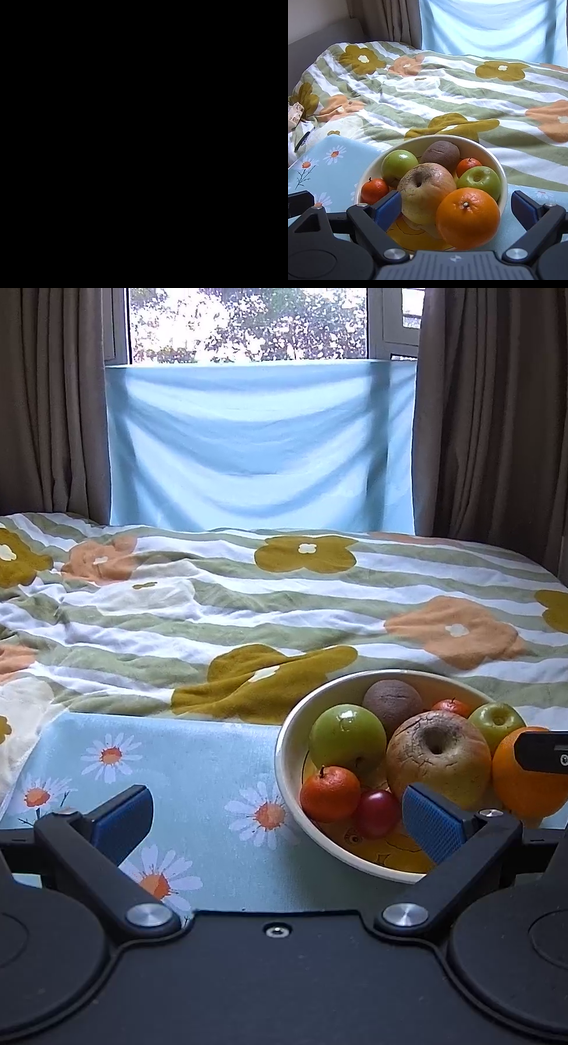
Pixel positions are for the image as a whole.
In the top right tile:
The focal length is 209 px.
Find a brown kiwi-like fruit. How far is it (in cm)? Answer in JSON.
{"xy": [441, 151], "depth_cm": 29.2}
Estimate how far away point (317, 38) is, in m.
1.08
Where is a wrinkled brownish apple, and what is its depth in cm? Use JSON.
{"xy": [424, 193], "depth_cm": 20.9}
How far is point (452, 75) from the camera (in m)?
1.00
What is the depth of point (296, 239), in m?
0.05
